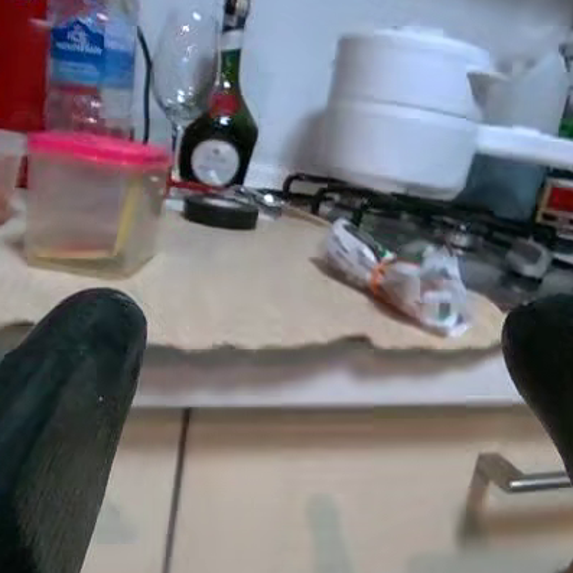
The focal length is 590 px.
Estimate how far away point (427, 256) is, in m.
0.317
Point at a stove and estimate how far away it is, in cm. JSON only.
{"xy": [481, 237], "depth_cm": 55.9}
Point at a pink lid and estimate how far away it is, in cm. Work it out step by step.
Pixel: (90, 150)
Edge pixels: (30, 143), (169, 159)
Apparent size = √((169 − 30)² + (159 − 143)²) = 140 px
Actual size ≈ 7.4 cm
Distance from the camera = focal length × actual size ÷ apparent size = 590 × 7.4 ÷ 140 = 31.2 cm
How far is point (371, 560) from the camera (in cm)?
36.4
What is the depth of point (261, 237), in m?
0.489
